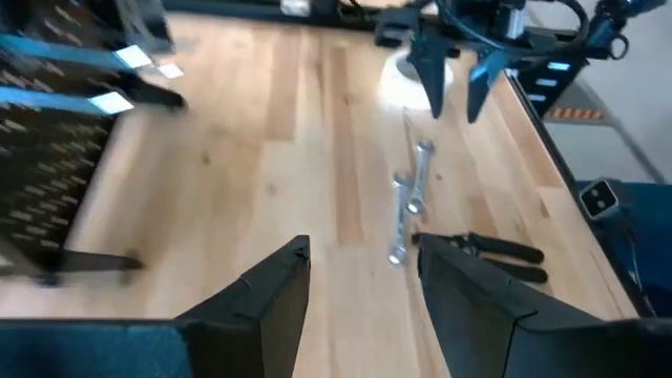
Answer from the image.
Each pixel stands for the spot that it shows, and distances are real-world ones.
What is the direct line distance between pixel (54, 297) and pixel (249, 233)? A rough figure will do. 191 millimeters
Could you estimate how far pixel (54, 297) is from the camera? A rough figure will do. 321 millimeters
If I drew a straight line from pixel (17, 125) to pixel (238, 149), how long would it be? A rough figure will do. 225 millimeters
Need depth of pixel (249, 233) from the camera. A rough figure will do. 388 millimeters
What distance separates pixel (473, 45) from the camera? A rough figure will do. 354 millimeters
Let me know the depth of pixel (238, 149). A rough figure will do. 461 millimeters
Range to pixel (17, 125)? A rough figure will do. 275 millimeters
If you measured from the camera, would pixel (45, 297) or pixel (614, 100) be closer? pixel (45, 297)
